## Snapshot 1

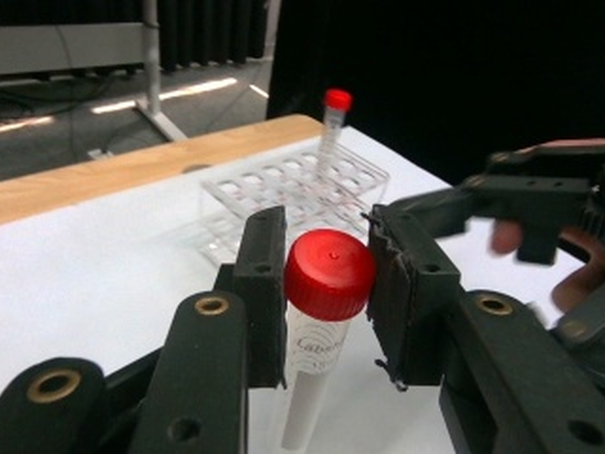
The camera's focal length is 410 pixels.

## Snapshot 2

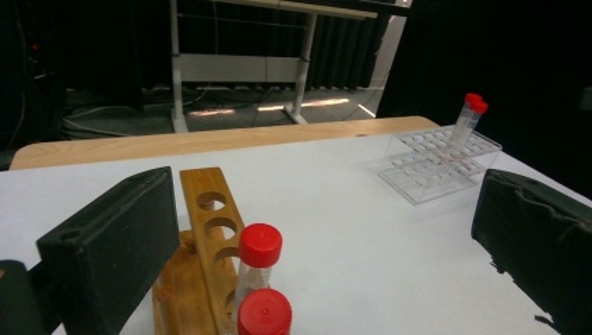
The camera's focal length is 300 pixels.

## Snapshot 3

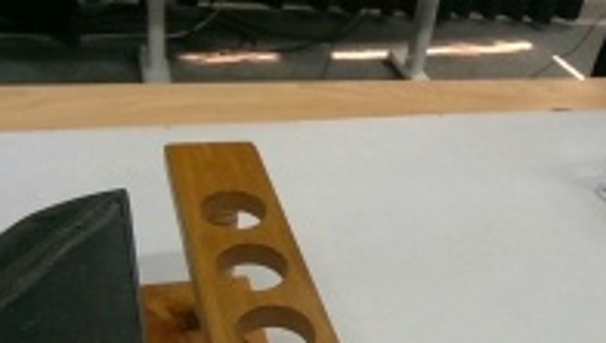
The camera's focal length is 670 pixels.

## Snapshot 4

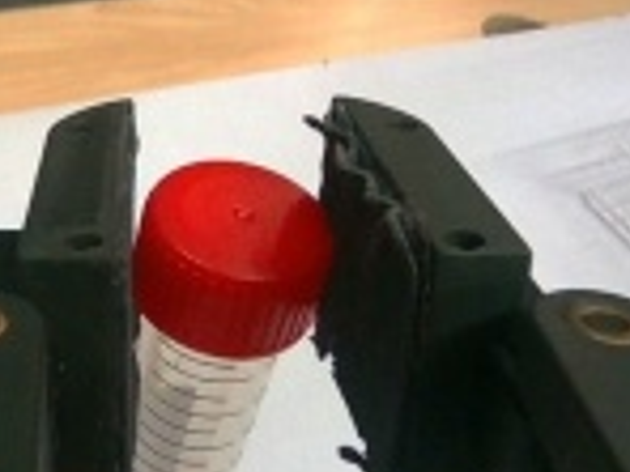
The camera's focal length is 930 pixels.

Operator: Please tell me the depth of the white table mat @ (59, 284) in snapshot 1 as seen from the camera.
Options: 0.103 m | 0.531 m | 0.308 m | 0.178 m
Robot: 0.308 m
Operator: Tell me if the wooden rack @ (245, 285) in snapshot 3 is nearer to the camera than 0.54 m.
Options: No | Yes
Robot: Yes
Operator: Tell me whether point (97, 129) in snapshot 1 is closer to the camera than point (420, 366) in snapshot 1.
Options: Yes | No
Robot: No
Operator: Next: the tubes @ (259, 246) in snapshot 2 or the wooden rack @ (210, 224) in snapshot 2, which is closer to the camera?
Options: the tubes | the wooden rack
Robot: the tubes
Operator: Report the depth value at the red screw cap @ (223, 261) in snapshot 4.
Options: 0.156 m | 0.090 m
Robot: 0.090 m
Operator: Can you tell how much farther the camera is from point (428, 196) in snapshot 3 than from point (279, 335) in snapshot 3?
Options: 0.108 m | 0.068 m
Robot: 0.108 m
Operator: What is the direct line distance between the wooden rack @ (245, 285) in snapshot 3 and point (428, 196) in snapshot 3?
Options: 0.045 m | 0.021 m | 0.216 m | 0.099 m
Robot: 0.216 m
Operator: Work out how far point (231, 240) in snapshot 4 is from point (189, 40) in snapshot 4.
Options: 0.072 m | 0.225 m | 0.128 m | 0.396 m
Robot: 0.396 m
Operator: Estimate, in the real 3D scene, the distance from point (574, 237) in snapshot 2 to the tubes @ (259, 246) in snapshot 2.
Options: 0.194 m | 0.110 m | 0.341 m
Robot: 0.110 m
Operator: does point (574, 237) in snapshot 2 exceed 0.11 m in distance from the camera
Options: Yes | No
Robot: No
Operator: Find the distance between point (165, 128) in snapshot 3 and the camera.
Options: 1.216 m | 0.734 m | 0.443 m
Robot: 0.443 m
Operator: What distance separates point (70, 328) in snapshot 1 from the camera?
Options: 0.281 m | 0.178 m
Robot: 0.281 m
